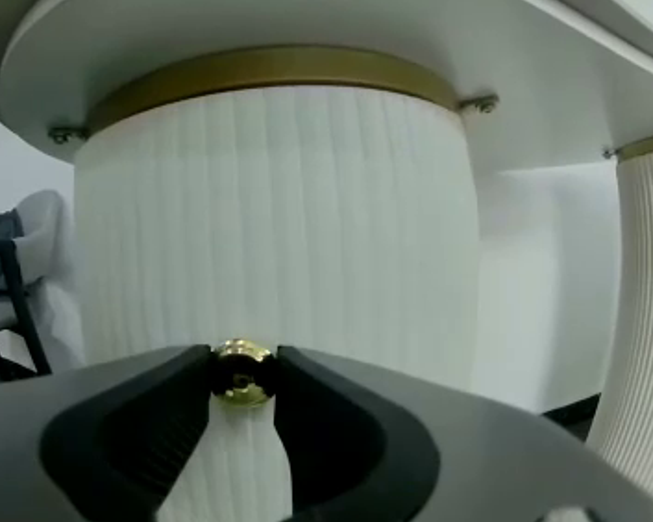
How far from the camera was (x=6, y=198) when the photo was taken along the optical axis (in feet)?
1.919

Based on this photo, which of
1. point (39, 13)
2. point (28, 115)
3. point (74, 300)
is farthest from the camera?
point (74, 300)

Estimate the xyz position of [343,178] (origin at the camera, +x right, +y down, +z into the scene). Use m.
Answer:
(0.007, -0.033, 0.111)

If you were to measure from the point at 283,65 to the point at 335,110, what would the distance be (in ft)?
0.096

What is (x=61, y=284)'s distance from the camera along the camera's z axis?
2.034 feet

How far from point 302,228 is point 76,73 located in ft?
0.443

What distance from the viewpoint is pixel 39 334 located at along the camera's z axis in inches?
24.62

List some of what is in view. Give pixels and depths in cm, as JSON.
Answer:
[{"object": "ribbed white drawer", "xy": [278, 223], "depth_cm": 10.7}, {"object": "small gold knob", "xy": [241, 371], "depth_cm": 10.3}]

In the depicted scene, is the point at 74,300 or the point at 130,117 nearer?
the point at 130,117

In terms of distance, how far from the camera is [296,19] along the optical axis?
3.48 inches

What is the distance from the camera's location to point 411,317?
135 mm

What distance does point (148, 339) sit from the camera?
11.1cm

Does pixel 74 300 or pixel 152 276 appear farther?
pixel 74 300

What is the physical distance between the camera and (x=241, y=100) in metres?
0.096

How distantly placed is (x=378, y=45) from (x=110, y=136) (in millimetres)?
136

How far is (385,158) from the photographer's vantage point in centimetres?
11.7

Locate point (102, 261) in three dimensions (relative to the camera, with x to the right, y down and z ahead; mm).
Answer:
(-106, 4, 107)
